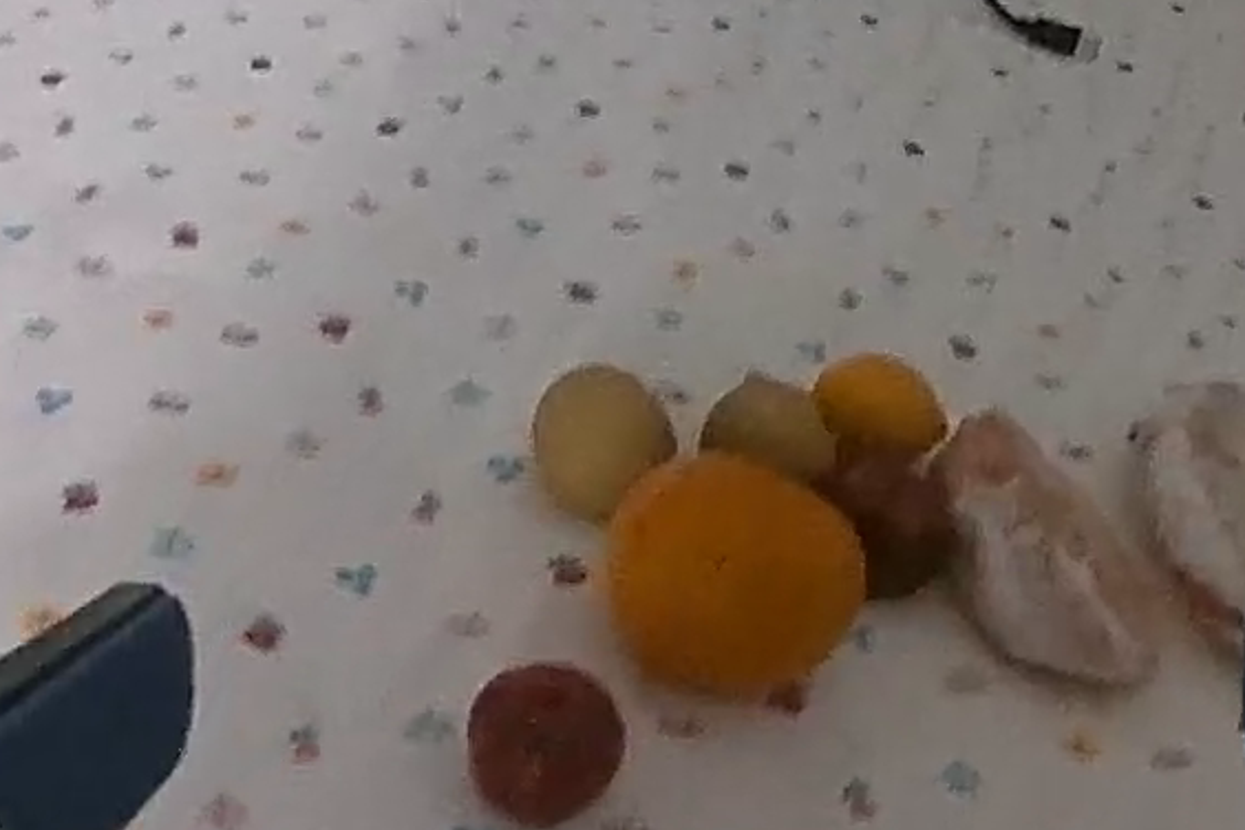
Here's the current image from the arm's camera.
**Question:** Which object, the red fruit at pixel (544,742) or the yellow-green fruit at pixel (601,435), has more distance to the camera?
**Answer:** yellow-green fruit

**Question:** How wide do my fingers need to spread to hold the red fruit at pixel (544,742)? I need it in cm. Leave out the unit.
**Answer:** 2.4

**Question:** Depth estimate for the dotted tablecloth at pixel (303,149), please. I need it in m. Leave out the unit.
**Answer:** 0.390

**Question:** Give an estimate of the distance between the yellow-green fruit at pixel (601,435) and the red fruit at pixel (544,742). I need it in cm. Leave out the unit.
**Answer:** 7.4

